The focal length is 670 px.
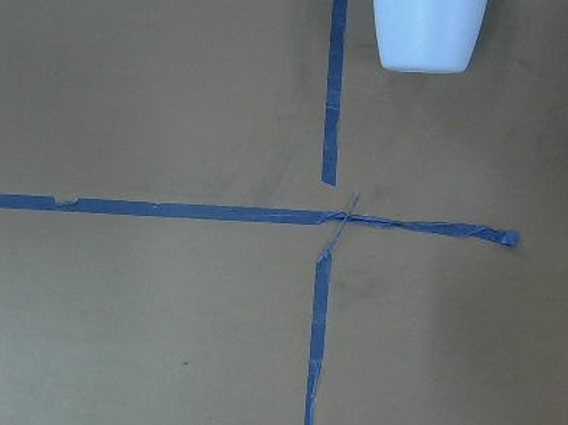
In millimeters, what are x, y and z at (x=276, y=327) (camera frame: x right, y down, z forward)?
(-6, 82, 473)

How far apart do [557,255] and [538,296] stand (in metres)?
0.031

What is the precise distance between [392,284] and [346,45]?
0.554 ft

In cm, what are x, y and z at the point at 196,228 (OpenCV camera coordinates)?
(-6.1, 1.1, 46.4)

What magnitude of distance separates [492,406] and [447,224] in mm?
137

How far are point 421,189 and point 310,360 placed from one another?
0.472 feet

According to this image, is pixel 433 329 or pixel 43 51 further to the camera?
pixel 433 329

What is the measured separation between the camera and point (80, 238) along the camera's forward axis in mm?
461

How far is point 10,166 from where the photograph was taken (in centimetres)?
45.5

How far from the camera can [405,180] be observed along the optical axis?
18.46 inches

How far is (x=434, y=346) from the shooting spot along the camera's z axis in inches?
18.87

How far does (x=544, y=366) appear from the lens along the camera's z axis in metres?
0.484

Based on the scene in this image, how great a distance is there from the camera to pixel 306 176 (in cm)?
46.5

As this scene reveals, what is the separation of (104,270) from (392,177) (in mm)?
211

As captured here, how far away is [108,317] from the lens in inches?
18.37

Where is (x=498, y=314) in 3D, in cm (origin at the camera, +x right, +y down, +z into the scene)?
(15.1, 7.2, 47.9)

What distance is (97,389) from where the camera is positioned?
47.1cm

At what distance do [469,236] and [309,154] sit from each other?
4.97 inches

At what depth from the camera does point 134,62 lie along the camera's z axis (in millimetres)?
453
